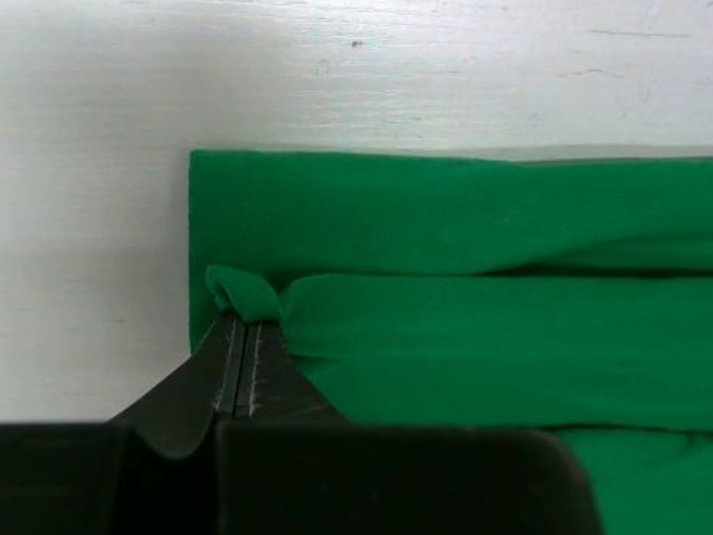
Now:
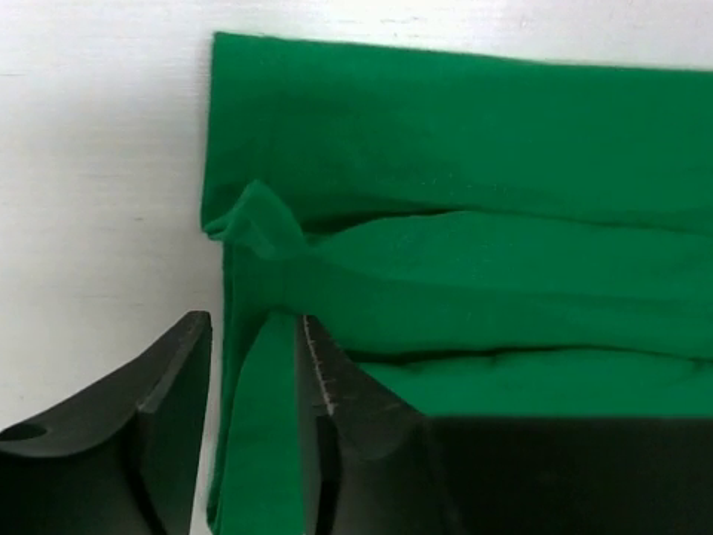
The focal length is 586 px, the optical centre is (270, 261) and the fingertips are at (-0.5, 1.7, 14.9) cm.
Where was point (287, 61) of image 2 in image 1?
[273, 173]
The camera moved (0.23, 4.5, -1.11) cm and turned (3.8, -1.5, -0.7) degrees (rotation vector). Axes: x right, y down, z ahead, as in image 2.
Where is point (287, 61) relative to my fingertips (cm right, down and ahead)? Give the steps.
Match in image 1: (273, 173)
Lens distortion: small
Without the rotation = (273, 173) rotated by (-3.8, 1.5, 0.7) degrees = (289, 213)
Shift in y = 213 - 61 = 152 px
Pixels from centre = 213 - 261 = -48 px
Depth = (focal length * move down - pixels from centre * move ahead) / shift = (586 * 4.5 - (-48) * (-1.11)) / 152 = (2637 - 53.28) / 152 = 2583.72 / 152 = 17.0 cm
Right of the camera = (x - centre x) * depth / focal length = (287 - 270) * 17.0 / 586 = 0.5 cm
Down from the camera = (y - centre y) * depth / focal length = (61 - 261) * 17.0 / 586 = -5.8 cm
From the fingertips = (right, down, depth) - fingertips = (0.5, -5.8, 17.0) - (-0.5, 1.7, 14.9) = (1.0, -7.5, 2.1) cm
Would the fingertips close on that exact spot? no
